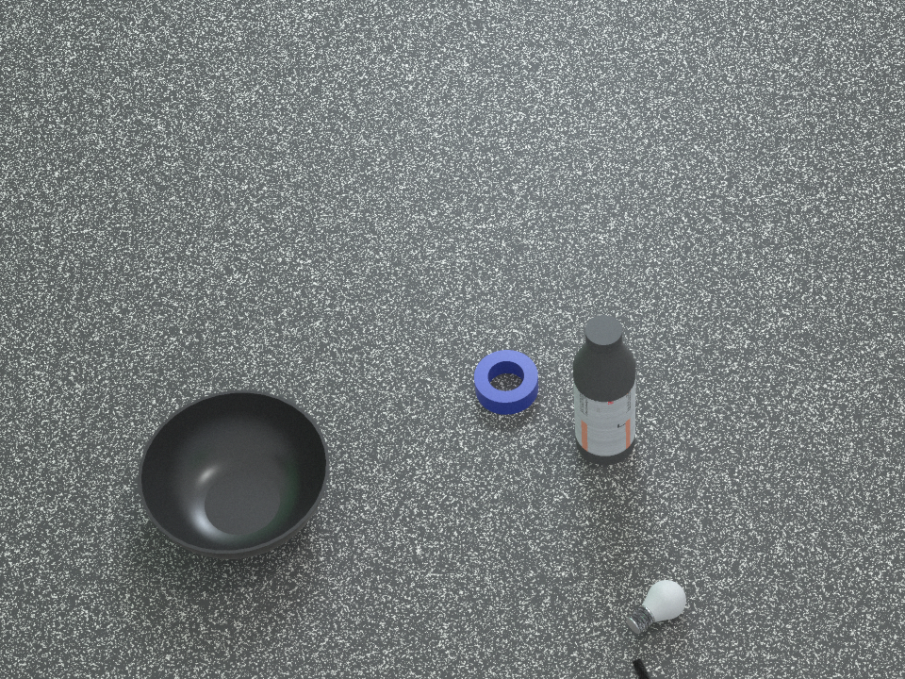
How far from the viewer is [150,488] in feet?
6.339

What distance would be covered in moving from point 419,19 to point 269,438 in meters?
0.521

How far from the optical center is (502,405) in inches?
78.29

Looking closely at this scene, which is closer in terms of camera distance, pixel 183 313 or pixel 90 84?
pixel 183 313

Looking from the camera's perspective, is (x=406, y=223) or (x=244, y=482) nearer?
(x=244, y=482)

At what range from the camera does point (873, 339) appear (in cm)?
202.3

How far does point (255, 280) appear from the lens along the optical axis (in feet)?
6.902

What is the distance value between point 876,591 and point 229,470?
0.559 m

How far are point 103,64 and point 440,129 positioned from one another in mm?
352

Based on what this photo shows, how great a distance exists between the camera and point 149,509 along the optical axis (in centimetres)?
190.2

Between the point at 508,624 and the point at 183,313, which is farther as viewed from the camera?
the point at 183,313

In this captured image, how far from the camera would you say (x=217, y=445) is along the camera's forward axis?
6.503 feet

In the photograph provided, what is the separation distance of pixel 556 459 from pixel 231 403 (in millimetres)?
285

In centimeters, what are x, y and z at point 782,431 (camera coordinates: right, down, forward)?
(28.5, 7.9, 197.3)

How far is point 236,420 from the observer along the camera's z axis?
1979 millimetres

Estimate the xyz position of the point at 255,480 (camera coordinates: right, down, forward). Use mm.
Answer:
(-170, 122, 1973)

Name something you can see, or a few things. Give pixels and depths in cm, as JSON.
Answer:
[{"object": "bulb", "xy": [658, 605], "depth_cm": 185.2}]

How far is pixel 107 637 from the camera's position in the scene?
1.897 meters
